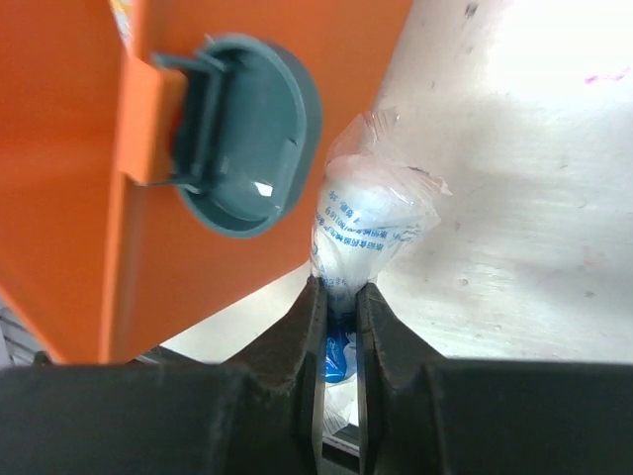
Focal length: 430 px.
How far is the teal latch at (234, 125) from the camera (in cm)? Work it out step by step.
Real span: about 4.8 cm
Opposite edges: (229, 236), (239, 35)
Span in pixels = sqrt((239 - 229)^2 + (236 - 35)^2) = 201 px
Distance from the camera = focal length * real span / span in pixels = 430 * 4.8 / 201 = 10.3 cm
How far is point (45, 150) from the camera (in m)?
0.233
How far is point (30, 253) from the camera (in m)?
0.189
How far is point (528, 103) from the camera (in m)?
0.165
